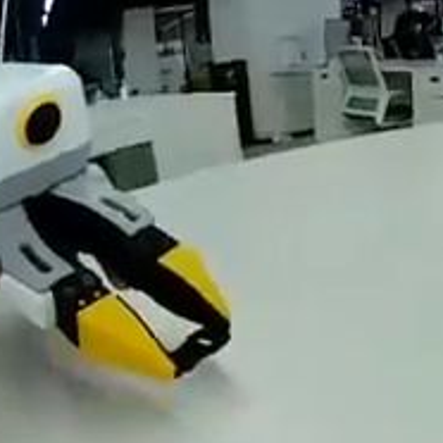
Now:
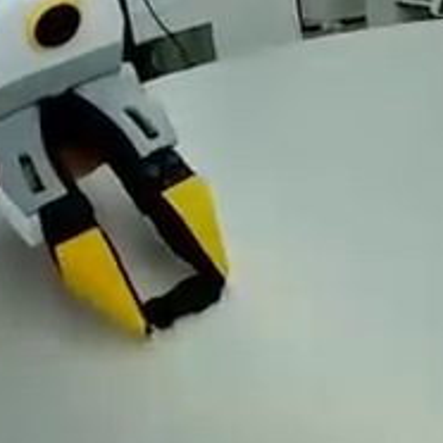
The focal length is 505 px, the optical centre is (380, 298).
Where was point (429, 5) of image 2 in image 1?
[374, 115]
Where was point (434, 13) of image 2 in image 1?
[379, 122]
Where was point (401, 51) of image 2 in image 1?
[278, 184]
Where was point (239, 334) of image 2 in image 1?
out of view
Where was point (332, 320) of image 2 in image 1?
out of view
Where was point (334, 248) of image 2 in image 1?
[95, 441]
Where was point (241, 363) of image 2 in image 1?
out of view
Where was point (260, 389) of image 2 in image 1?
out of view
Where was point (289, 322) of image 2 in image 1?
out of view
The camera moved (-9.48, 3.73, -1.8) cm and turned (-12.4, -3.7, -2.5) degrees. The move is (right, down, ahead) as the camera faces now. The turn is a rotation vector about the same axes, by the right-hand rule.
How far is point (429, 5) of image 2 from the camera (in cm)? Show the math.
Same point in image 1: (374, 115)
Lens distortion: too large to triangulate
Depth ≈ 298.2 cm
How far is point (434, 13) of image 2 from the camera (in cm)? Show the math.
Same point in image 1: (379, 122)
Lens distortion: too large to triangulate
Depth ≈ 298.2 cm
